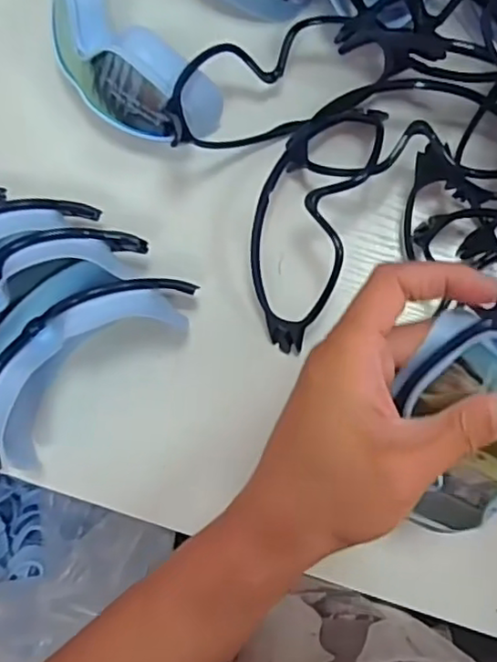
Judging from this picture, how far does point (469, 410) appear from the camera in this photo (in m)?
0.225

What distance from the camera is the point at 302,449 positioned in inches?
8.83

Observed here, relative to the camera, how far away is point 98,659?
0.272 m

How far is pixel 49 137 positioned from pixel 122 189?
0.054m

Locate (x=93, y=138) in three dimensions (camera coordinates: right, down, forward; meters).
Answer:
(-0.093, -0.120, 0.422)

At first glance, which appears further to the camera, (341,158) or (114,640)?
(341,158)

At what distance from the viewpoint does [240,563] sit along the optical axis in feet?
0.790

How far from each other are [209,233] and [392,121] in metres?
0.135

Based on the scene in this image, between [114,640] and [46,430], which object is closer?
[114,640]

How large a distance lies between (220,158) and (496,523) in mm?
286

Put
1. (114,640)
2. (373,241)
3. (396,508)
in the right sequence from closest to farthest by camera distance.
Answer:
(396,508) → (114,640) → (373,241)

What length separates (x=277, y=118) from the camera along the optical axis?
0.412 m

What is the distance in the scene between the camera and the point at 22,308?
409 millimetres

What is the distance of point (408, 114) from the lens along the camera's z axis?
1.294 feet

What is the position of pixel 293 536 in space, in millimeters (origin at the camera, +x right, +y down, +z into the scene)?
(17, 74, 226)

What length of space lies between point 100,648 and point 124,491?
13.8 centimetres

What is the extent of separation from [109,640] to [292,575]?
0.295 feet

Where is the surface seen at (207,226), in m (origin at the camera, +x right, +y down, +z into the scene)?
(-0.023, -0.066, 0.414)

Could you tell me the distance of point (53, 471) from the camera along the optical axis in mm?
403

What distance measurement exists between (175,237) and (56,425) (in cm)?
13.5

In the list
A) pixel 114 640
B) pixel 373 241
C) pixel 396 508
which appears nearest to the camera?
pixel 396 508

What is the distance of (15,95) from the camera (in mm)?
428

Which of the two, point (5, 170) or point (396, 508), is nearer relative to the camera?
point (396, 508)
